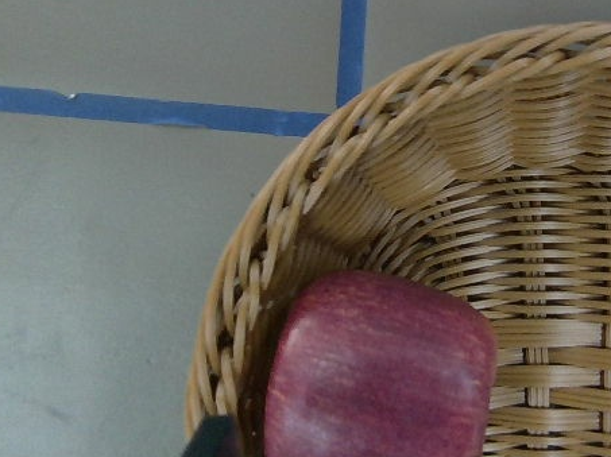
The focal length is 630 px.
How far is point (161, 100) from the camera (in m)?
0.265
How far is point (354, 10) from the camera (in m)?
0.264
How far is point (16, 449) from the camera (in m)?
0.277
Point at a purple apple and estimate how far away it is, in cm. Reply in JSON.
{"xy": [382, 375], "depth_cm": 17.7}
